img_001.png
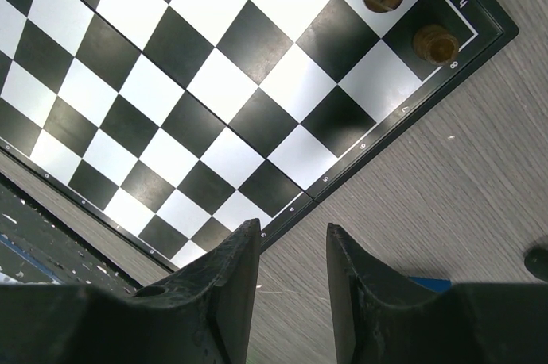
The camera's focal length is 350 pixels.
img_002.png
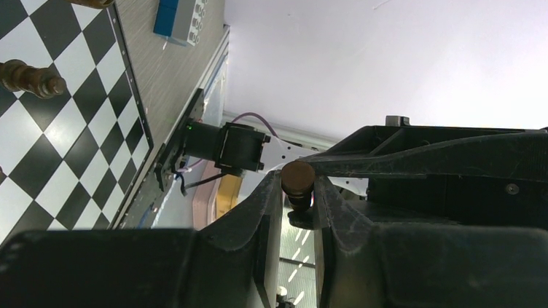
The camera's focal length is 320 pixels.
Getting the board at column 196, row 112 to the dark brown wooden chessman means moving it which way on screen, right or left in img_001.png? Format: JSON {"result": "right"}
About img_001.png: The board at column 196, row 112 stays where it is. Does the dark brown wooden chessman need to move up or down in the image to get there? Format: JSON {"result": "down"}
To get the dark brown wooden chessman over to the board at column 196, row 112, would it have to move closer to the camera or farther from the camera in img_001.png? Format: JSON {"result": "farther"}
